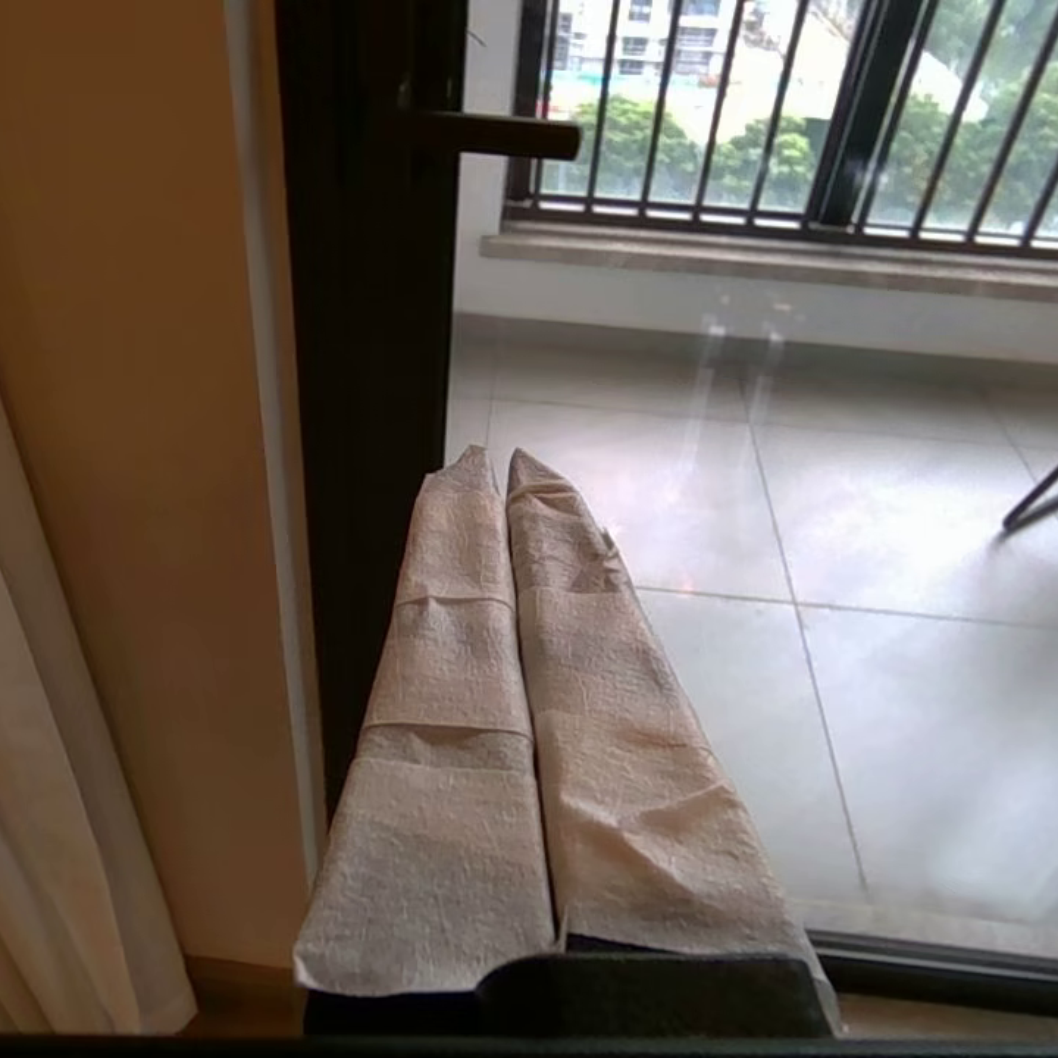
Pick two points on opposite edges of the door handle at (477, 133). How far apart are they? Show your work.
Actual size: about 9.1 cm
Endpoints: (406, 129), (579, 141)
Size in pixels = sqrt((579 - 406)^2 + (141 - 129)^2) = 173 px
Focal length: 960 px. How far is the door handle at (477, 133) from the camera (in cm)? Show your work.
Distance from the camera = focal length * actual size / size in pixels = 960 * 9.1 / 173 = 50.5 cm
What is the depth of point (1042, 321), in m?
2.023
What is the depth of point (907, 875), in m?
1.313
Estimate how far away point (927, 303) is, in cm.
204.0
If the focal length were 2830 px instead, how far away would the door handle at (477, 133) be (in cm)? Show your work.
Distance from the camera = focal length * actual size / size in pixels = 2830 * 9.1 / 173 = 148.9 cm
